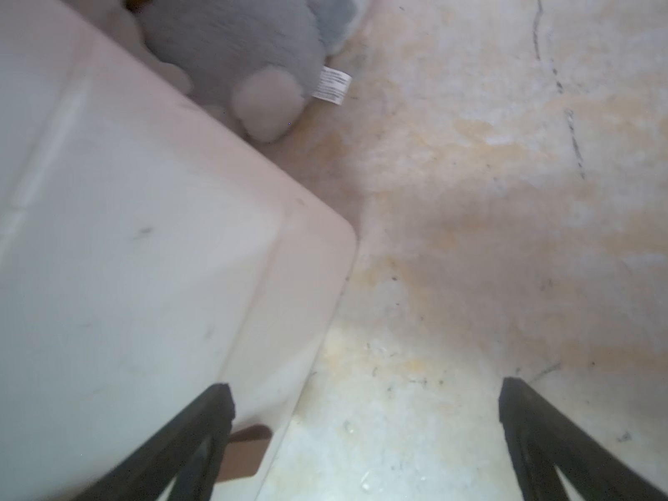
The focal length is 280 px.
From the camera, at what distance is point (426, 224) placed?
0.18m

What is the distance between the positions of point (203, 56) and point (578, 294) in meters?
0.27

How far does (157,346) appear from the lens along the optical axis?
108 mm

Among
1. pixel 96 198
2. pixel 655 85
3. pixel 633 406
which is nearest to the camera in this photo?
pixel 96 198

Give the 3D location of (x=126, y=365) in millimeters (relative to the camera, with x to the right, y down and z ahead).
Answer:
(-69, 36, 103)

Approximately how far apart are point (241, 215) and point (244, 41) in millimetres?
156

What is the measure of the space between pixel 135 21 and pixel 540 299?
28.8 cm

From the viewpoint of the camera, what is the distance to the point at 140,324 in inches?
3.99

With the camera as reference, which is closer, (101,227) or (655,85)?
(101,227)

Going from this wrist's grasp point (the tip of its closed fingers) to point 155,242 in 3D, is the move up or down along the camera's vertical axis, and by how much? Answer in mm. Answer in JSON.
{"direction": "up", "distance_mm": 52}

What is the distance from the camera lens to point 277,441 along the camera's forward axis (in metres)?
0.19

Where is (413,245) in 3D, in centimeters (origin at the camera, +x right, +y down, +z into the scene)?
(5.4, -0.3, 18.0)

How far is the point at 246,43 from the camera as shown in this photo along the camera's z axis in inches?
8.09

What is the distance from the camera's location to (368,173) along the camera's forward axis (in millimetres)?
212

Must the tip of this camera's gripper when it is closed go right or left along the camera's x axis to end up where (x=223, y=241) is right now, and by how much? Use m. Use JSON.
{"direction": "left", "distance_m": 0.052}

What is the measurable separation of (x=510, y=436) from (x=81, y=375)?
135 millimetres

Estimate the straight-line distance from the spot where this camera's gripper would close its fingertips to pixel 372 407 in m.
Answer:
0.09

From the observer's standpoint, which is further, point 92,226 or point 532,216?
point 532,216

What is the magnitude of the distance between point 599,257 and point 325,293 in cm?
15.0

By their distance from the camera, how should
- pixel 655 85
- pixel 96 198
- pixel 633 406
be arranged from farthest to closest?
pixel 655 85, pixel 633 406, pixel 96 198

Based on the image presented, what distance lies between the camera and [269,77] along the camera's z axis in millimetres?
222

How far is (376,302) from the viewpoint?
0.605ft

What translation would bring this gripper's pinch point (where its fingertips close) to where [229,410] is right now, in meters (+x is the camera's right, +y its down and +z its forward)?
(-0.046, 0.002, 0.006)

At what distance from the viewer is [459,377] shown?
14.9 centimetres

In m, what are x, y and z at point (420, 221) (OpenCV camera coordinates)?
(0.059, -0.018, 0.182)

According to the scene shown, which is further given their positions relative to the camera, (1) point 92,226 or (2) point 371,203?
(2) point 371,203

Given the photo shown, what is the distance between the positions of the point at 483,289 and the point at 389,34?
215mm
